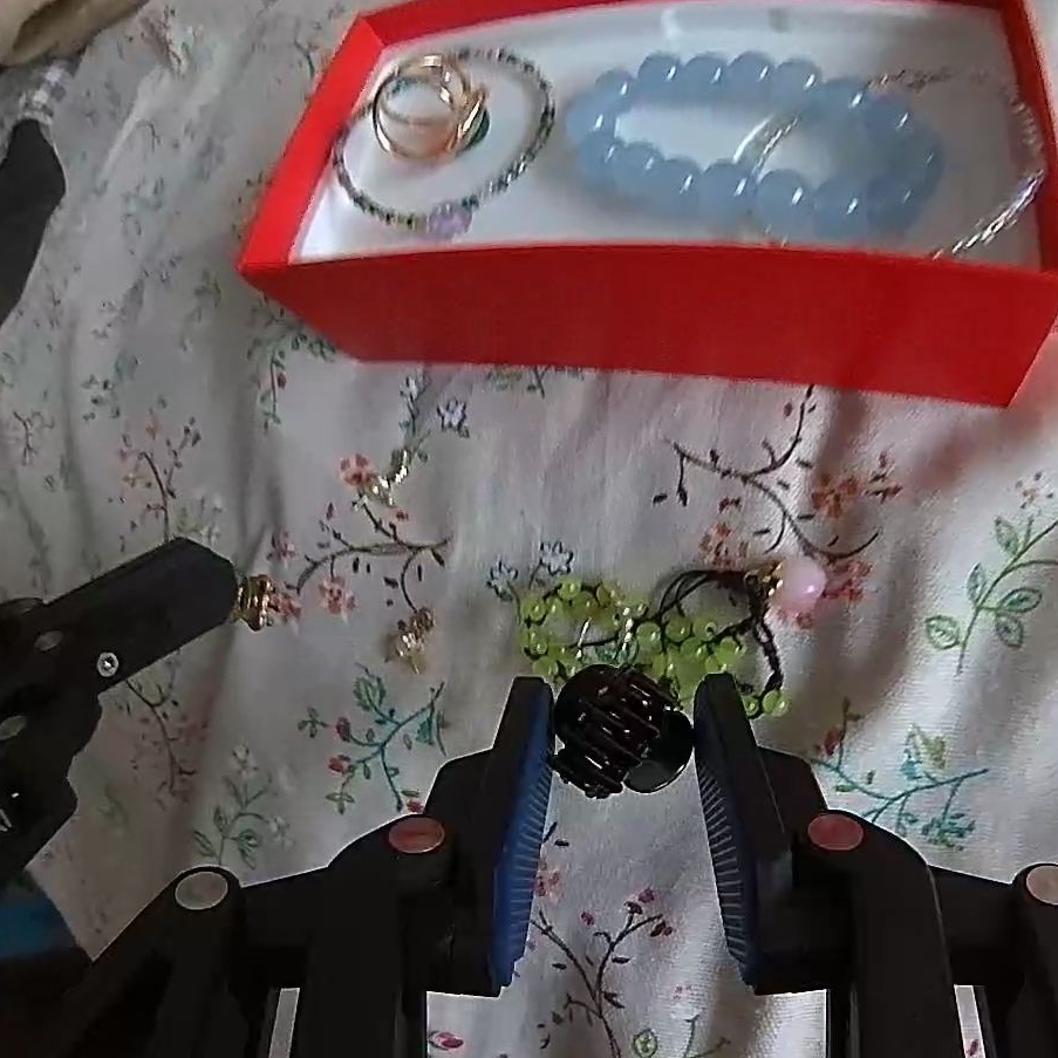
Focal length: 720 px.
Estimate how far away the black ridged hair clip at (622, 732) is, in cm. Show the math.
True size ≈ 2.3 cm
Edge pixels: (621, 790), (624, 666)
Size in the image = √((624 - 621)² + (790 - 666)²) = 124 px
Depth = focal length · true size / size in the image = 720 · 2.3 / 124 = 13.4 cm
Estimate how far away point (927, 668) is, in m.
0.142
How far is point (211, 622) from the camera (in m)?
0.145
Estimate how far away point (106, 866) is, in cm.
20.0
